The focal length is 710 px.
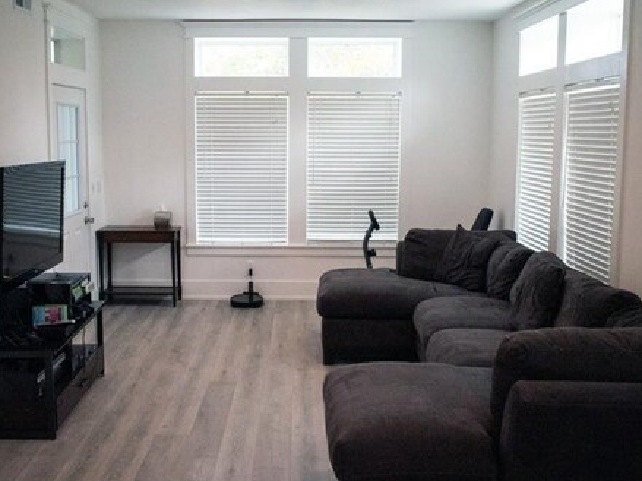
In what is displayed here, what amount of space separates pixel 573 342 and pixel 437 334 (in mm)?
1478

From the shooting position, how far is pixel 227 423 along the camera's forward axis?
4.03m

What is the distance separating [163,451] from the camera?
3665mm

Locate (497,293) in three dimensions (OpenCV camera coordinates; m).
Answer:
(1.19, 0.35, 4.80)

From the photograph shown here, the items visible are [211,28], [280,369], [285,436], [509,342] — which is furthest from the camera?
[211,28]

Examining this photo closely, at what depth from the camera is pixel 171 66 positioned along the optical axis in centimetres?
668

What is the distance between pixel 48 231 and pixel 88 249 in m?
1.97

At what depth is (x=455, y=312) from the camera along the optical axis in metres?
4.41

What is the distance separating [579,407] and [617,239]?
184cm

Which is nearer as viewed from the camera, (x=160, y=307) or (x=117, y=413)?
(x=117, y=413)

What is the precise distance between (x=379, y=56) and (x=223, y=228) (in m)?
2.28

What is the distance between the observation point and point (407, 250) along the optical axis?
5.64 meters

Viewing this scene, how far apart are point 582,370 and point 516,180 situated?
11.8ft

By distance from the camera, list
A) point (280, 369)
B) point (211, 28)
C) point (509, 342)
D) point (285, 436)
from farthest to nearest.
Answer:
point (211, 28) → point (280, 369) → point (285, 436) → point (509, 342)

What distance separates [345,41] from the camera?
6781 millimetres

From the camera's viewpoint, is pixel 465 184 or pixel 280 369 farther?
pixel 465 184

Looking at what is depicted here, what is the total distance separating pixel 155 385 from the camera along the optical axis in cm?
462

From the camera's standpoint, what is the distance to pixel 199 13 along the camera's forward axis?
6209 millimetres

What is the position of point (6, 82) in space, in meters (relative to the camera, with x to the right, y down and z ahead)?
(-2.03, -1.02, 4.48)

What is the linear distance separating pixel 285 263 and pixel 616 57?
3786mm

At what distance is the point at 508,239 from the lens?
17.4ft

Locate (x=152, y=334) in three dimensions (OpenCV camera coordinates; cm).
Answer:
(-138, 77, 579)
